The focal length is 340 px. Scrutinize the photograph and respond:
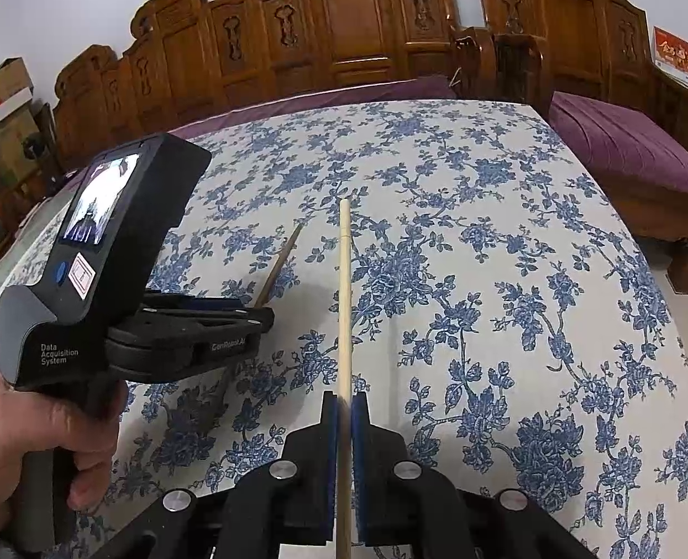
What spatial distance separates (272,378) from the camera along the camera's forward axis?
0.219 metres

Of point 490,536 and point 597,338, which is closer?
point 490,536

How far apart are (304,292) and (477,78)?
59.7 centimetres

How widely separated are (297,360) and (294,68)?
1.211 metres

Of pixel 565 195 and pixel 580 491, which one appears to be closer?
pixel 580 491

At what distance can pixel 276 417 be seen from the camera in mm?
197

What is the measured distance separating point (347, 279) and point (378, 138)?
35.7 cm

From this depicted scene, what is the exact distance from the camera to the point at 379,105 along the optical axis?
1.828 feet

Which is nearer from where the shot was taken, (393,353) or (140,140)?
(140,140)

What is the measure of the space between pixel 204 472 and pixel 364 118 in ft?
1.727

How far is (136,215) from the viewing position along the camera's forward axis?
0.363 feet

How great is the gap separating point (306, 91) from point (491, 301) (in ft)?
3.816

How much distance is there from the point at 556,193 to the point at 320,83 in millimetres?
1050

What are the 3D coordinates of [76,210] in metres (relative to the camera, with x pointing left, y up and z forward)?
(0.132, 0.039, 0.128)

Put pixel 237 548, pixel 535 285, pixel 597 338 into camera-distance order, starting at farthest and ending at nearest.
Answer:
pixel 535 285, pixel 597 338, pixel 237 548

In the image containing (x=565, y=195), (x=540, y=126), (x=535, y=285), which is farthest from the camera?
(x=540, y=126)

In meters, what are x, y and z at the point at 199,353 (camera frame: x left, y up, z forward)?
(0.062, -0.031, 0.135)

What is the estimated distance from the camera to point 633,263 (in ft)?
0.745

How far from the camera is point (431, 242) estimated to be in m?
0.282

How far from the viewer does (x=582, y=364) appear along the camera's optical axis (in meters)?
0.180

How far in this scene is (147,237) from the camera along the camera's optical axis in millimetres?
117

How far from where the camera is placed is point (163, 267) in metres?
0.334

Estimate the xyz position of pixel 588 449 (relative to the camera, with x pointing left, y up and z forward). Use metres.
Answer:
(-0.145, -0.094, 0.143)
